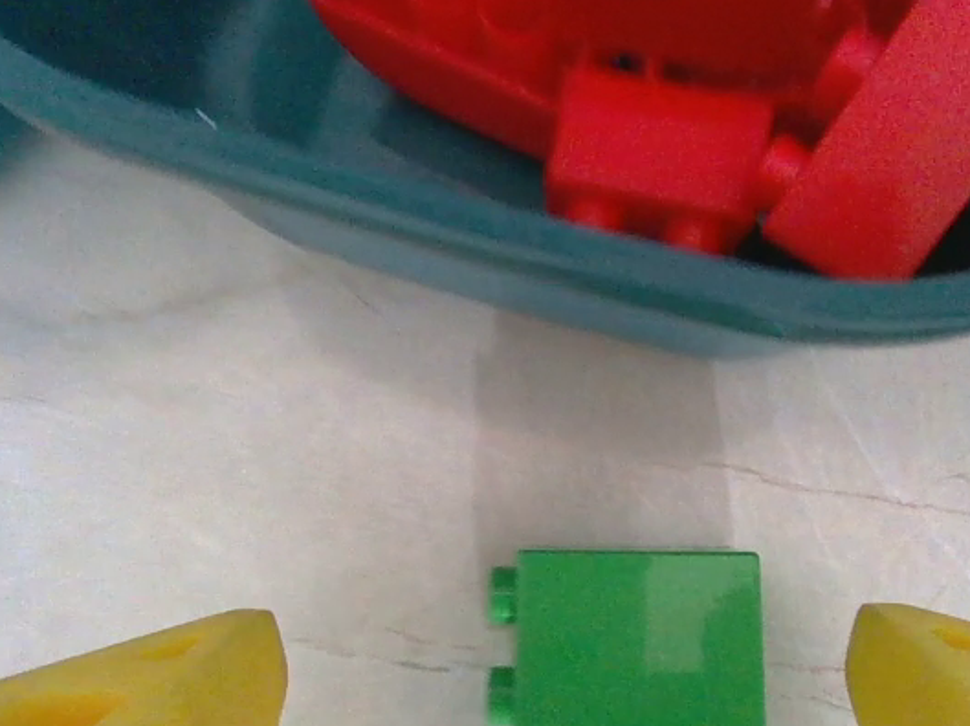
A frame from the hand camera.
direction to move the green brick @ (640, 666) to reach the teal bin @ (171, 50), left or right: left
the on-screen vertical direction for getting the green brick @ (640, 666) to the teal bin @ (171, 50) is up
